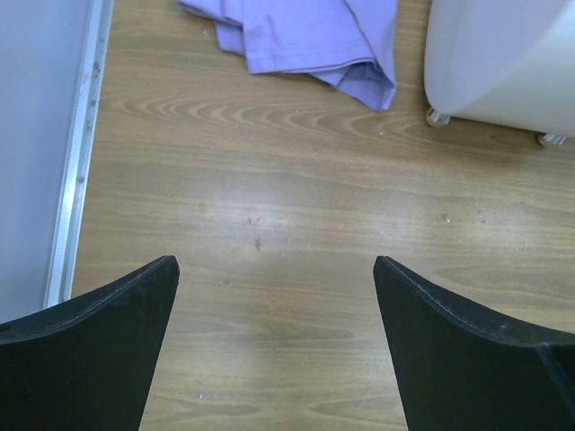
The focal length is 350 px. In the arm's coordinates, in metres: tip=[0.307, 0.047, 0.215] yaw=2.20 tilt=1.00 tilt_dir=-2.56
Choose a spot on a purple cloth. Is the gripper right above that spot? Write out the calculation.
Purple cloth: pixel (336, 40)
Going straight down, the gripper lands at: (267, 264)
Offset right in the picture ≈ 0.064 m
Offset up in the picture ≈ 0.212 m
Picture right, in the arm's axes = (cos(yaw), sin(yaw)) = (cos(2.20), sin(2.20)) = (-0.589, 0.808)
Picture up, in the arm's axes = (-sin(yaw), cos(yaw)) = (-0.808, -0.589)
Move = offset right × picture right + offset up × picture up = 0.064 × (-0.589, 0.808) + 0.212 × (-0.808, -0.589) = (-0.209, -0.073) m
Goal = tip + move = (0.307, 0.047) + (-0.209, -0.073) = (0.098, -0.026) m
Distance to move = √((-0.209)² + (-0.073)²) = 0.221 m
Lined up (within 0.02 m)? 0.221 ≥ 0.02, so no
